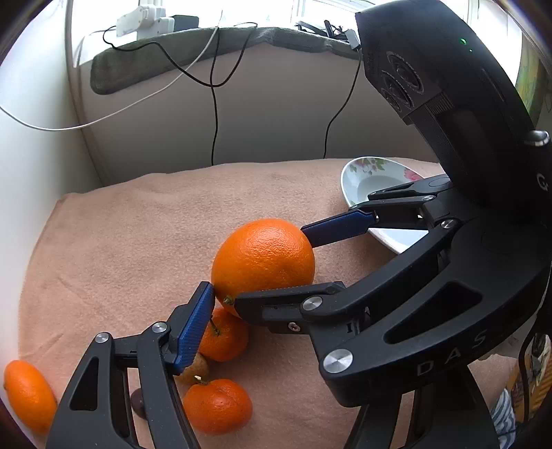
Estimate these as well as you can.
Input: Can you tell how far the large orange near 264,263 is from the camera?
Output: The large orange near 264,263 sits about 4.3 inches away.
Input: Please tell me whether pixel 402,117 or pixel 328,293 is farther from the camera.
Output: pixel 402,117
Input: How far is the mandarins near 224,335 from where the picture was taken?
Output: Its depth is about 4.5 inches.
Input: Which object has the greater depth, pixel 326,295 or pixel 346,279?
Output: That's pixel 346,279.
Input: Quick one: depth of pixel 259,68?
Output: The depth is 11.1 inches.
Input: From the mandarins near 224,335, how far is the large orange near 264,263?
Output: It's about 2.1 inches.
